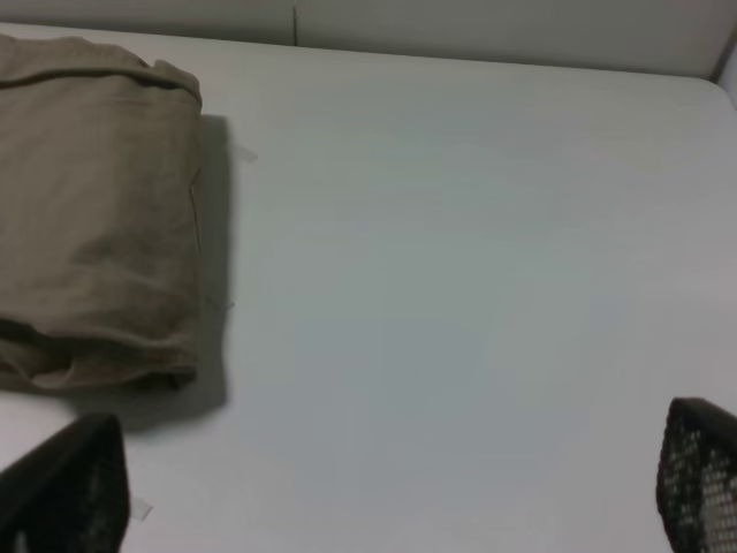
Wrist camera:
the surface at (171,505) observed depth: 36.3 centimeters
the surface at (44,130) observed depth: 42.9 centimeters
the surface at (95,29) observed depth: 67.0 centimeters
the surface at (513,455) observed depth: 39.8 centimeters
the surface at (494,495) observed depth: 38.1 centimeters
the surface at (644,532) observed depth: 37.2 centimeters
